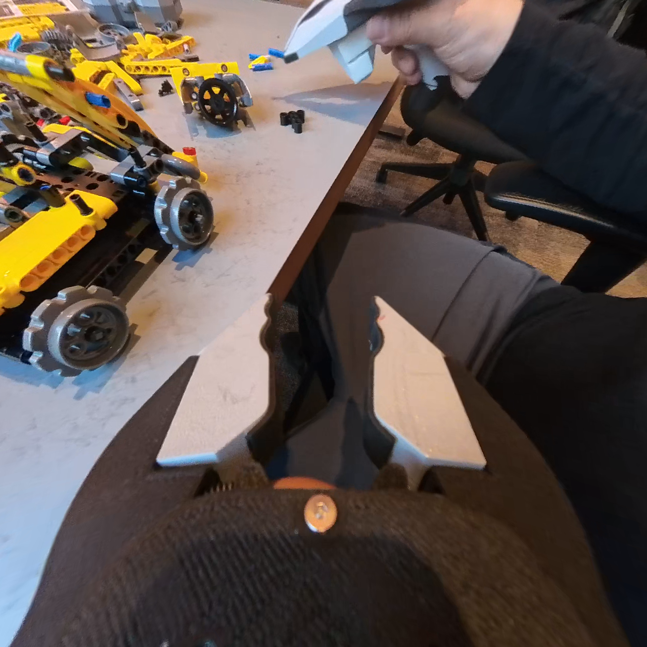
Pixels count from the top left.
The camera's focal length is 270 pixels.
[INFO] the yellow tracked vehicle at 63,217 distance to camera: 12.6 cm
[INFO] the spot at pixel 438,390 vs the spot at pixel 33,222 closest: the spot at pixel 438,390
[INFO] camera depth of the spot at pixel 265,65: 30.2 cm
[INFO] the spot at pixel 458,464 vs the spot at pixel 137,198 nearer: the spot at pixel 458,464
[INFO] line length the yellow tracked vehicle at 63,217 to the spot at pixel 137,198: 3.8 cm
[INFO] nearest pick (the spot at pixel 12,515, the spot at pixel 57,387): the spot at pixel 12,515
[INFO] Euclidean distance the spot at pixel 33,222 to the spot at pixel 12,515: 12.1 cm
[INFO] true distance the spot at pixel 265,65 to the spot at pixel 438,390: 39.1 cm
